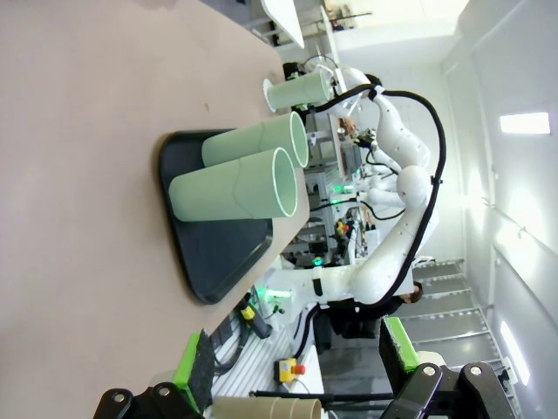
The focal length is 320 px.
(1) Quick one: depth of the surface at x=46, y=36? Round it. Don't use digits.
Solution: Twenty-three centimetres.
(2) Give me the depth of the surface at x=248, y=202. Round it. Don't use digits.
Solution: Thirty-seven centimetres.
(3) Give the depth of the surface at x=534, y=277 relative to the camera. Round it. Don't use digits.
Solution: Two hundred forty-six centimetres.
(4) Distance of the surface at x=387, y=261 from the lens? Round it. Don't use digits.
Solution: Eighty-seven centimetres.
(5) Could you estimate how far the surface at x=242, y=320 is from the camera? Round it. Don't use digits.
Solution: Eighty-five centimetres.
(6) What is the direct line distance between the surface at x=458, y=44 and the surface at x=296, y=299? Round it. Don't use digits.
Solution: Four hundred fifty centimetres.
(7) Could you estimate how far the surface at x=458, y=44 is from the camera? Round it. Don't use digits.
Solution: Three hundred fifty-six centimetres.
(8) Estimate the camera's range to the surface at x=296, y=299. Round it. Don't use digits.
Solution: Ninety-seven centimetres.
